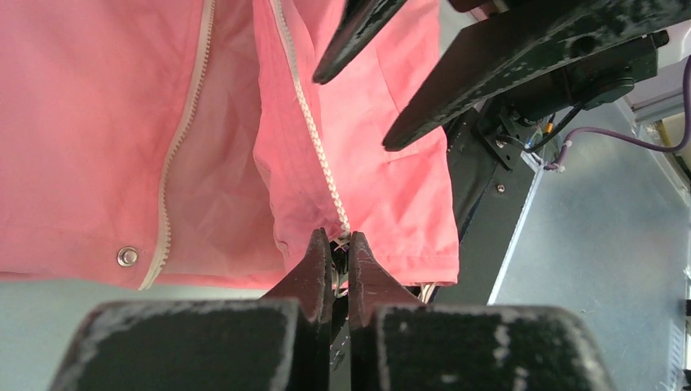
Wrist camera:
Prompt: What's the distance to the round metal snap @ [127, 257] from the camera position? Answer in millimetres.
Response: The depth is 182 mm.

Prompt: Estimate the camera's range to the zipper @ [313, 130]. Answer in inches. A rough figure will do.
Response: Estimated at 6 in.

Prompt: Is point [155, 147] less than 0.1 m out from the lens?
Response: no

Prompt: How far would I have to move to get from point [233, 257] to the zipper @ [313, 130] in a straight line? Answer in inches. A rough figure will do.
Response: Roughly 5 in in a straight line.

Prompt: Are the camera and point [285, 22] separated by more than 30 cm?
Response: no

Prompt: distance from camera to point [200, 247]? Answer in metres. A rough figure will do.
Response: Somewhere near 0.22 m.

